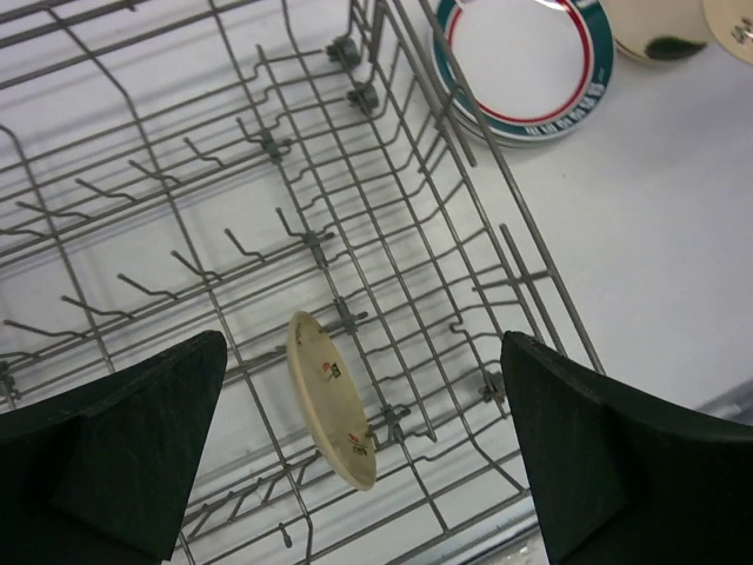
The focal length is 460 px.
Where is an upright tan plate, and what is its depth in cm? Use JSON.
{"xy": [332, 401], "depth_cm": 40.8}
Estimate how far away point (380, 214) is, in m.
0.487
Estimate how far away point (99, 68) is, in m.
0.462
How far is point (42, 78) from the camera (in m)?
0.454
